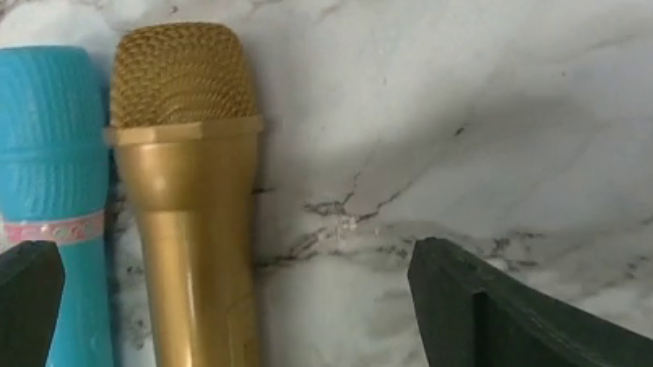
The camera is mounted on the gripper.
**how much further forward from the gripper tips to the gold microphone**
5cm

**Which way should I jog the tool to line it up with the gold microphone, left or right?**
left

